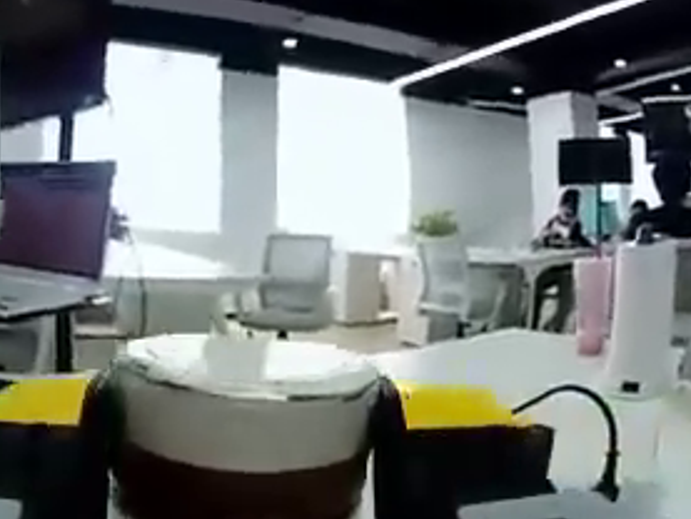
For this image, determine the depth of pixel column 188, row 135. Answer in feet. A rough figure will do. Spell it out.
Fifteen feet

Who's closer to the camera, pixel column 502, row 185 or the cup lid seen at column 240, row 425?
The cup lid seen at column 240, row 425

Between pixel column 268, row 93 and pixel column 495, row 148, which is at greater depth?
Pixel column 495, row 148

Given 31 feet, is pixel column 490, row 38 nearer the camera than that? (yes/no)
Yes

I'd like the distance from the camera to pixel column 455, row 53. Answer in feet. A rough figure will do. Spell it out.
Fifteen feet

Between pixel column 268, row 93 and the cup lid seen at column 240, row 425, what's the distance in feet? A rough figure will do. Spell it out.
Seventeen feet

